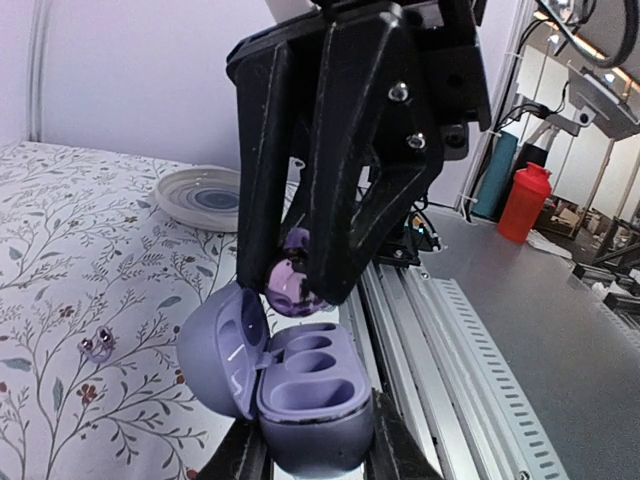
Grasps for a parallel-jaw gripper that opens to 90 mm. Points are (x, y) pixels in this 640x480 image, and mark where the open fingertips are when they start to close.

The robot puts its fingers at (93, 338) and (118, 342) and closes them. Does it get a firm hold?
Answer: Yes

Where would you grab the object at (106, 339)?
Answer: [[90, 335], [123, 343]]

